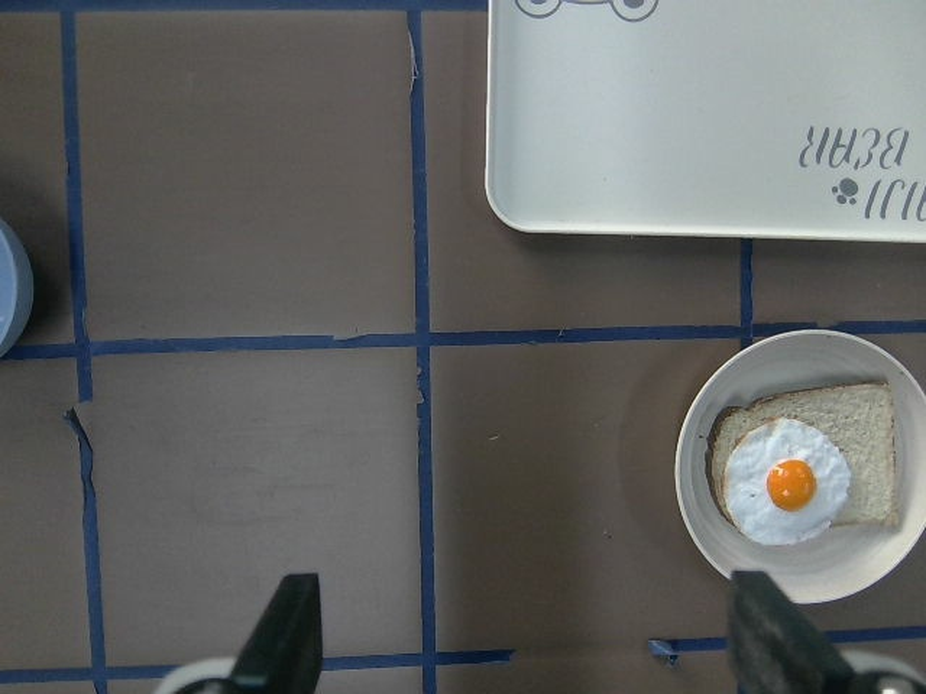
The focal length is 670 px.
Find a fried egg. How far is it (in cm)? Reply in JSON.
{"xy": [786, 476], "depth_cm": 47.1}
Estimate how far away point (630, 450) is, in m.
0.50
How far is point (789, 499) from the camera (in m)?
0.47
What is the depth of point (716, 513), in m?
0.49
